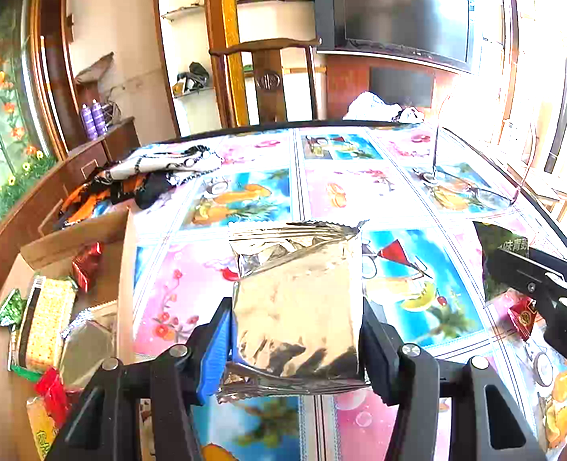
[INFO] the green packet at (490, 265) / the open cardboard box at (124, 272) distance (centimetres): 26.6
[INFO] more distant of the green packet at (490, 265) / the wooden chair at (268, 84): wooden chair
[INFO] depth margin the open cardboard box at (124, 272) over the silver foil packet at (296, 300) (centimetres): 7.3
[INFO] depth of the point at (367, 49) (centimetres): 105.5
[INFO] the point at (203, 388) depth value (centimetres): 6.3
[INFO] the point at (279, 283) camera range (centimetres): 10.5
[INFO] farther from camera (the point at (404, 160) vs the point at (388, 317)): point at (404, 160)
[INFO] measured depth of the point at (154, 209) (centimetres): 29.8
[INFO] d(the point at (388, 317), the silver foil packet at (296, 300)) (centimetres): 9.6
